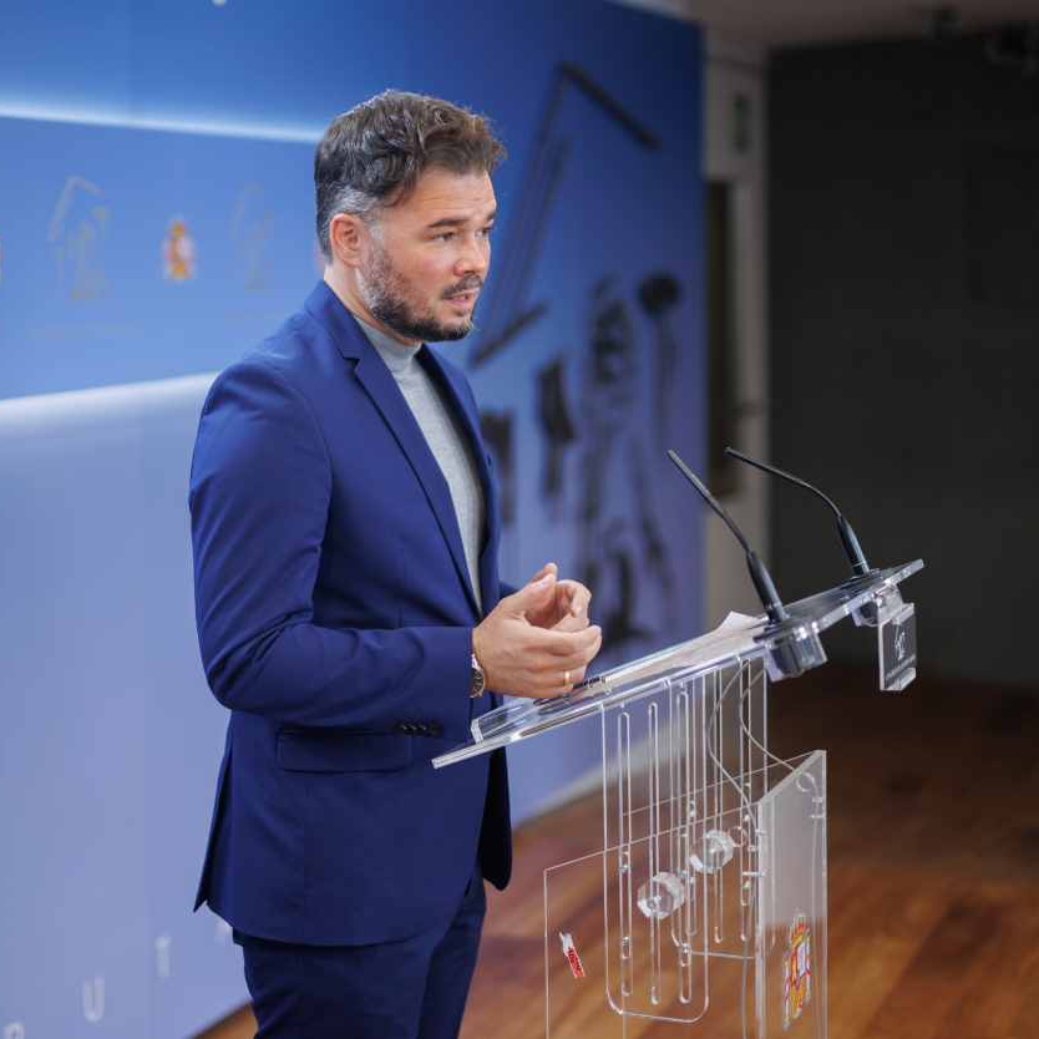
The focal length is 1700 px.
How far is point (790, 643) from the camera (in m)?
1.581
